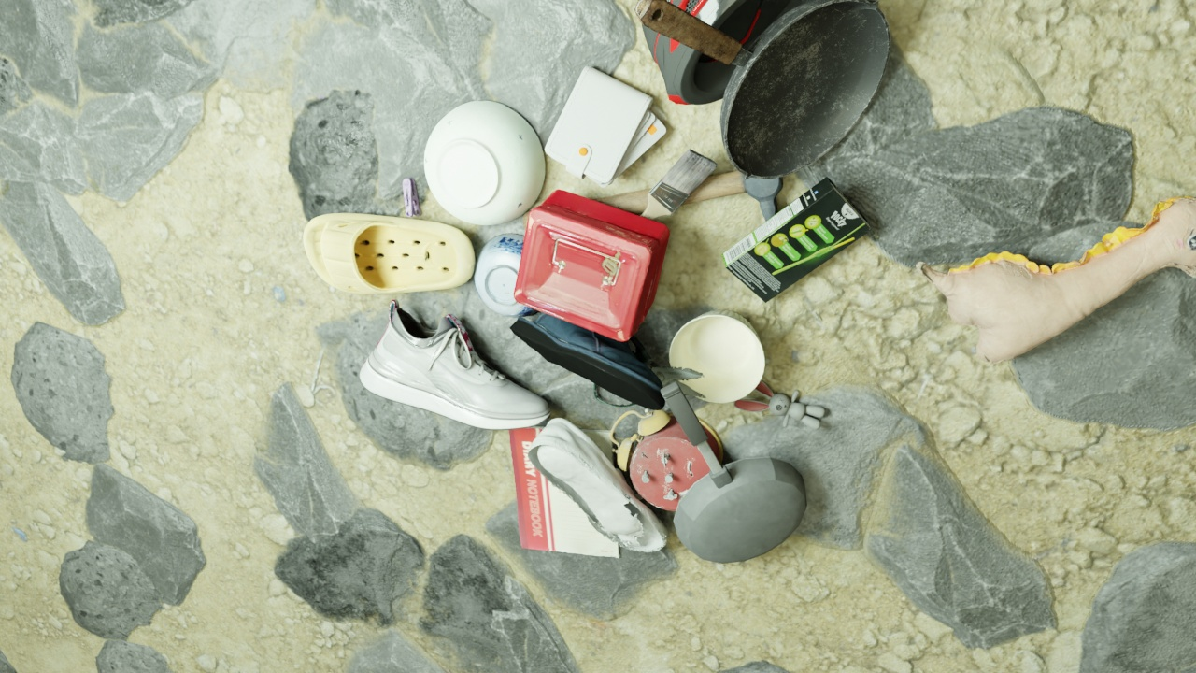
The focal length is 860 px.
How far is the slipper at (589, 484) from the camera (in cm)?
115.6
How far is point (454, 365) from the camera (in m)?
1.102
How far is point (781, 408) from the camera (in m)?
1.067
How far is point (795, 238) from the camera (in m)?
0.972
